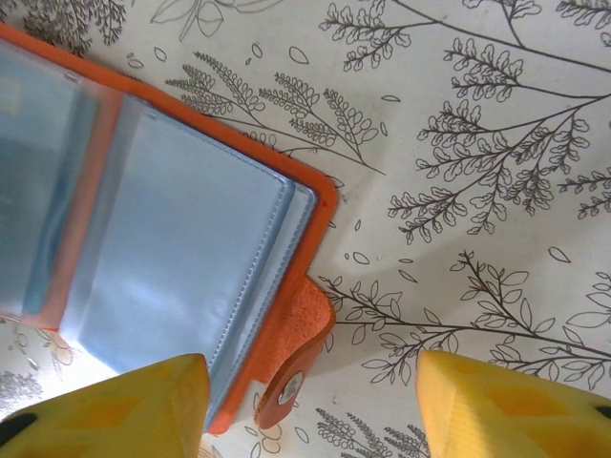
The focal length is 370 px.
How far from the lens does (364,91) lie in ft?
0.333

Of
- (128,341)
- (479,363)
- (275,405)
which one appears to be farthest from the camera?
(128,341)

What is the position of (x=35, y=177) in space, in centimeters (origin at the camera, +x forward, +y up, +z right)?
(12.6, 1.7, -9.3)

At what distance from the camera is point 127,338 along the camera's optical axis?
0.443ft

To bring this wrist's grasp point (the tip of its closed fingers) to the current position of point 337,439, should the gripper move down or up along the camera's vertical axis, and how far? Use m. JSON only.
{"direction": "down", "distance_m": 0.033}

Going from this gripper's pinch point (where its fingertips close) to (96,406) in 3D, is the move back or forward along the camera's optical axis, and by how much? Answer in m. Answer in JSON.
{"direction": "back", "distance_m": 0.023}

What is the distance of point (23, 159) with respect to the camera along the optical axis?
0.410 feet

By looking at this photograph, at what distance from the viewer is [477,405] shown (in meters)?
0.064

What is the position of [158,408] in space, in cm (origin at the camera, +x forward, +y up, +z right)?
(6.6, -3.2, -2.7)

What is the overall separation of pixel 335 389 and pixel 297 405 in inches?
0.60

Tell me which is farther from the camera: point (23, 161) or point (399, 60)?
point (23, 161)

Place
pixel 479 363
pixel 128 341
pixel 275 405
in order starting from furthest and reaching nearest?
pixel 128 341 > pixel 275 405 > pixel 479 363

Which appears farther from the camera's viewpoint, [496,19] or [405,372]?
[405,372]

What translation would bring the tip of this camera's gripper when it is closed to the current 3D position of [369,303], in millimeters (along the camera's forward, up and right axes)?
(17, 13, 17)

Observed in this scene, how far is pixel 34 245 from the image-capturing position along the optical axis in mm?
133

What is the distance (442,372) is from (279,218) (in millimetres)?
60

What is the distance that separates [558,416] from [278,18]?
0.371 feet

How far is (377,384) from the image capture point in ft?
0.372

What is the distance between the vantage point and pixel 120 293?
133 mm

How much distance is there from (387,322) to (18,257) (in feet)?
0.433

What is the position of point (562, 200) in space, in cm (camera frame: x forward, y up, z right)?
(9.0, 0.7, 6.2)

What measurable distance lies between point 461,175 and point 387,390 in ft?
0.220

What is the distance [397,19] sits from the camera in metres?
0.096

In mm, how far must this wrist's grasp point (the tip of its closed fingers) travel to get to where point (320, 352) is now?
23

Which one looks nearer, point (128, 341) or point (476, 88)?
point (476, 88)

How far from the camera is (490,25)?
0.090m

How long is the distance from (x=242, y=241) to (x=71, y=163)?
6.5cm
